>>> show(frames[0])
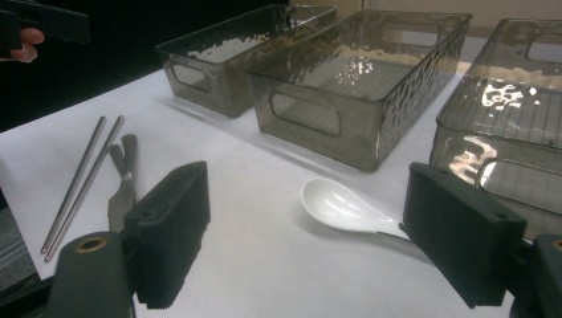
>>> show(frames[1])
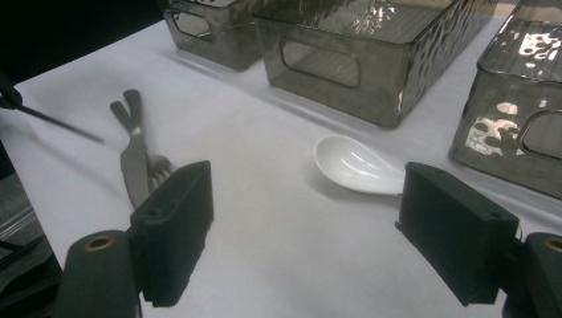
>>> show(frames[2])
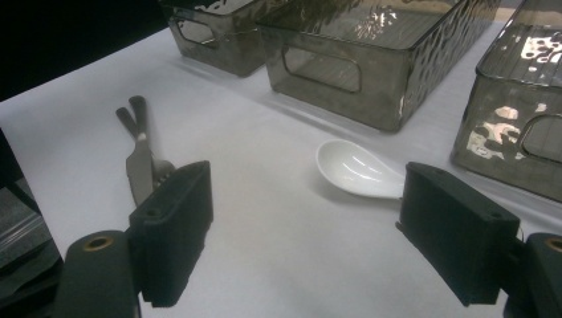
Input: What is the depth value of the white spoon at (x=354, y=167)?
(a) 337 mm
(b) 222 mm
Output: b
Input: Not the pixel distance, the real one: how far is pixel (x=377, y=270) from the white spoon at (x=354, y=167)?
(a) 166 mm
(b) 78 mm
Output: b
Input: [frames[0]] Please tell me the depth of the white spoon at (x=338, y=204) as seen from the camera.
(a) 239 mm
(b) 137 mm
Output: a
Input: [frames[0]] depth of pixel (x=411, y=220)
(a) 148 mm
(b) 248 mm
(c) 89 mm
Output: c
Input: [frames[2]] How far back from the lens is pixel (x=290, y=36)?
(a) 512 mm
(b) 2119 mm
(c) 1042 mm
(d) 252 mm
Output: d
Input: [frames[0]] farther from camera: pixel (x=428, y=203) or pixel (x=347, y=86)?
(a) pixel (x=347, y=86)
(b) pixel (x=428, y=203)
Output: a
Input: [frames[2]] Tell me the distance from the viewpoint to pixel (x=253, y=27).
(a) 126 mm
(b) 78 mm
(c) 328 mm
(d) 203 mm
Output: c
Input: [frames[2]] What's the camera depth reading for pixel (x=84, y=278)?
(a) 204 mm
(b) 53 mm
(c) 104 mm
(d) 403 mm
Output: b
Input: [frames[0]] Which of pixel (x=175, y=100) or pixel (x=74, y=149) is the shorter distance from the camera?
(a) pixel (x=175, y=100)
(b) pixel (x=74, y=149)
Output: b
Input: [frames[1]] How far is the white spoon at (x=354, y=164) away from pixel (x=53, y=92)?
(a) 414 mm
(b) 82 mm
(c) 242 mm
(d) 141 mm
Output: a
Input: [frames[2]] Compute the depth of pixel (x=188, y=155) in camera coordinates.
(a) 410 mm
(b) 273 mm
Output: b
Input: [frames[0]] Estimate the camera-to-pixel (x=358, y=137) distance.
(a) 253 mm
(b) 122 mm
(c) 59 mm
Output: a
